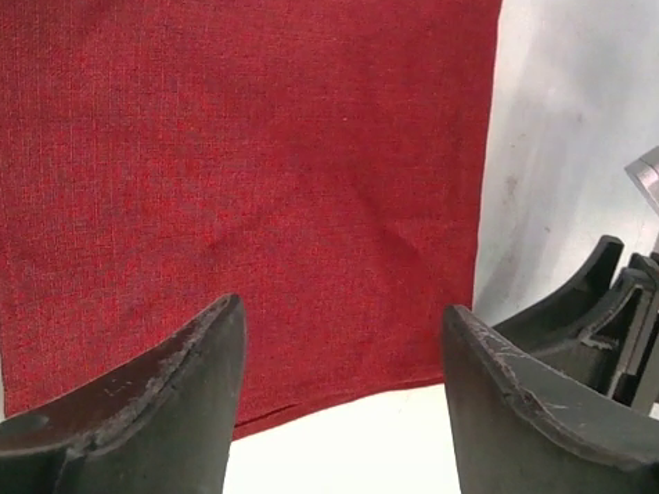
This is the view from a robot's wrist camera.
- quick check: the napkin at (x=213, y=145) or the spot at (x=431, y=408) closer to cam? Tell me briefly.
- The napkin at (x=213, y=145), it seems.
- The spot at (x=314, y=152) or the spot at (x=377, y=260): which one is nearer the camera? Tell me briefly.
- Going with the spot at (x=314, y=152).
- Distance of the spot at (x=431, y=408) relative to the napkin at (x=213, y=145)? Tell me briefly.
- My estimate is 238 mm.
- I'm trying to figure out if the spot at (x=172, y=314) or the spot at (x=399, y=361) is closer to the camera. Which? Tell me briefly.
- Should be the spot at (x=172, y=314).
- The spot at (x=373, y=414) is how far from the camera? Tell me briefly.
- About 367 mm.
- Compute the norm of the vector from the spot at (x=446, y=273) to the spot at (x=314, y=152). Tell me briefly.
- Estimated: 125 mm.
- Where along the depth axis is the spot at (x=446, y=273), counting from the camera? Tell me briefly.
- That's 356 mm.
